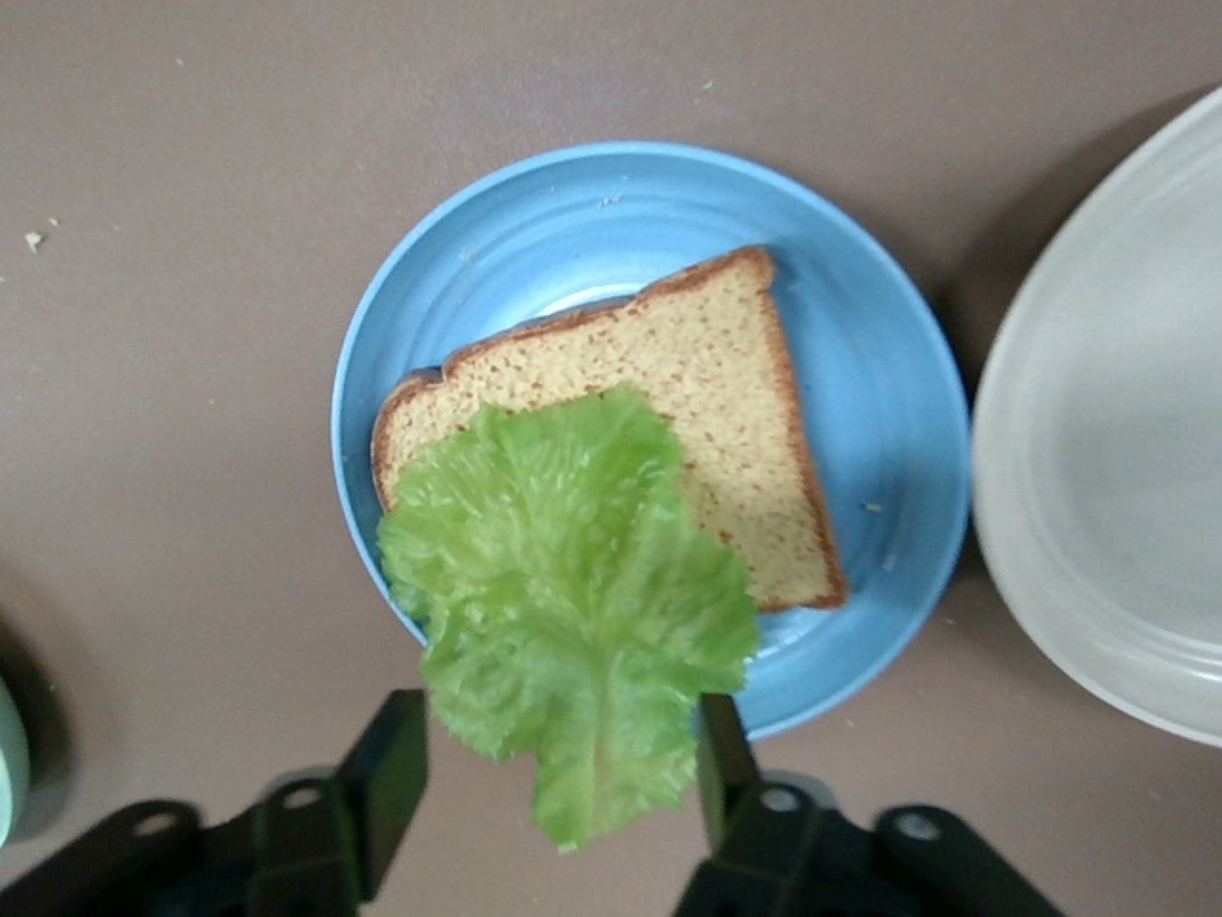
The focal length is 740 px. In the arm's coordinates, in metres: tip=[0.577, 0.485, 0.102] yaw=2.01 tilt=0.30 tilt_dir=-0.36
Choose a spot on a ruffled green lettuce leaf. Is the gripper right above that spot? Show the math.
Ruffled green lettuce leaf: pixel (573, 612)
Where the gripper would land: (624, 591)
Offset right in the image ≈ -0.017 m
Offset up in the image ≈ -0.010 m
Image right, in the arm's axes = (cos(yaw), sin(yaw)) = (cos(2.01), sin(2.01)) = (-0.425, 0.905)
Image up, in the arm's axes = (-sin(yaw), cos(yaw)) = (-0.905, -0.425)
Move = offset right * image right + offset up * image up = -0.017 * (-0.425, 0.905) + (-0.010) * (-0.905, -0.425) = (0.016, -0.011) m
Goal = tip + move = (0.577, 0.485) + (0.016, -0.011) = (0.593, 0.474) m
Distance to move = sqrt(0.016^2 + (-0.011)^2) = 0.019 m
Lined up (within 0.02 m)? 0.019 < 0.02, so yes
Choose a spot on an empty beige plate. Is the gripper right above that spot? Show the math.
Empty beige plate: pixel (1125, 497)
Where the gripper would land: (624, 591)
Offset right in the image ≈ 0.146 m
Offset up in the image ≈ 0.029 m
Image right, in the arm's axes = (cos(yaw), sin(yaw)) = (cos(2.01), sin(2.01)) = (-0.425, 0.905)
Image up, in the arm's axes = (-sin(yaw), cos(yaw)) = (-0.905, -0.425)
Move = offset right * image right + offset up * image up = 0.146 * (-0.425, 0.905) + 0.029 * (-0.905, -0.425) = (-0.088, 0.120) m
Goal = tip + move = (0.577, 0.485) + (-0.088, 0.120) = (0.489, 0.605) m
Distance to move = sqrt((-0.088)^2 + 0.120^2) = 0.149 m
Lined up (within 0.02 m)? 0.149 >= 0.02, so no
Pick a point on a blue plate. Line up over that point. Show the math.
Blue plate: pixel (896, 383)
Where the gripper would land: (624, 591)
Offset right in the image ≈ 0.075 m
Offset up in the image ≈ 0.062 m
Image right, in the arm's axes = (cos(yaw), sin(yaw)) = (cos(2.01), sin(2.01)) = (-0.425, 0.905)
Image up, in the arm's axes = (-sin(yaw), cos(yaw)) = (-0.905, -0.425)
Move = offset right * image right + offset up * image up = 0.075 * (-0.425, 0.905) + 0.062 * (-0.905, -0.425) = (-0.088, 0.042) m
Goal = tip + move = (0.577, 0.485) + (-0.088, 0.042) = (0.489, 0.527) m
Distance to move = sqrt((-0.088)^2 + 0.042^2) = 0.098 m
Lined up before the move (within 0.02 m)? 0.098 >= 0.02, so no
